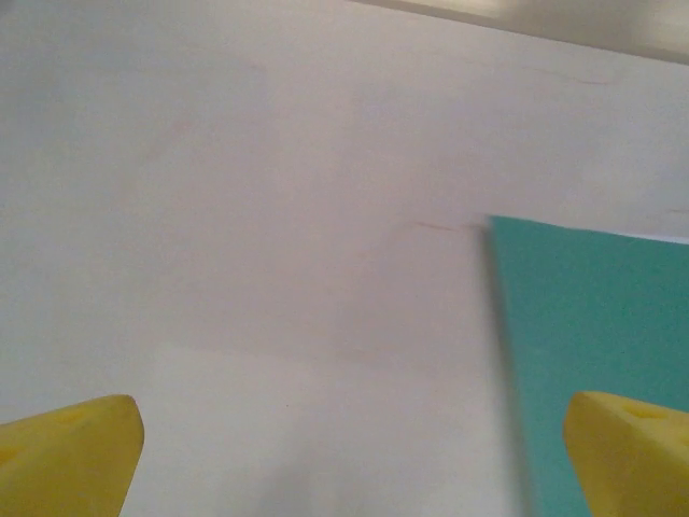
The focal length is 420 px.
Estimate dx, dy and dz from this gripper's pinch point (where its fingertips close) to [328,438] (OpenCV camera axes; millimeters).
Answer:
(-11, 75, 164)

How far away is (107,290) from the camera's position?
287mm

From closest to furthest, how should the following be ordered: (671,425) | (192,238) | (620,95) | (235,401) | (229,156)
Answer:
(671,425), (235,401), (192,238), (229,156), (620,95)

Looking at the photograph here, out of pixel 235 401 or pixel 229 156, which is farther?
pixel 229 156

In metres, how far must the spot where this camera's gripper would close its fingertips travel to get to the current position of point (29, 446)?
0.059

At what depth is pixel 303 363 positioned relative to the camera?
27.8cm

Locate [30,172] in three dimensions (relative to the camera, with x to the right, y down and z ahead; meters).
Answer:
(-0.244, -0.066, 0.325)

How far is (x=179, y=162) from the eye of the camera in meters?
0.346

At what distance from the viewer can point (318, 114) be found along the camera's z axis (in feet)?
1.277

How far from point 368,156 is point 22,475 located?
0.338 metres

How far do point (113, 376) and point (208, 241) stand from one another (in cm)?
10.9

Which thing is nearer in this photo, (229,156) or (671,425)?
(671,425)

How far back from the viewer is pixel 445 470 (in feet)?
0.840

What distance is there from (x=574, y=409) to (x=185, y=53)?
44.4 cm

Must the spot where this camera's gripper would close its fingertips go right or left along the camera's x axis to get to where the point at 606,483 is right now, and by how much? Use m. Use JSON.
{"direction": "right", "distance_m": 0.049}

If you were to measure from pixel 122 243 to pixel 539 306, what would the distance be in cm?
31.2

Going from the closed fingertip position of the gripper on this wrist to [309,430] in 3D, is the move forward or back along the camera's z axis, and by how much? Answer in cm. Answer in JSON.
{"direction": "forward", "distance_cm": 16.5}

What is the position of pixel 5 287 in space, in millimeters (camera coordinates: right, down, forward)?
(-227, 19, 280)

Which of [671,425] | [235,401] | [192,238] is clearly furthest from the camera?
[192,238]

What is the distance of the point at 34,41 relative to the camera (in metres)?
0.394

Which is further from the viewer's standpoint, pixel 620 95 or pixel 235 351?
pixel 620 95

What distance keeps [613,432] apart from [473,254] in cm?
26.2

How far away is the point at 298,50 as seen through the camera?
43.0cm

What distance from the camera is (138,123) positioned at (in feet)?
1.184

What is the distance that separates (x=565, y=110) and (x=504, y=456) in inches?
13.68

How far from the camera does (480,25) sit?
49.1 cm

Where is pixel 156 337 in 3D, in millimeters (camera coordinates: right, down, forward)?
(-123, 52, 275)
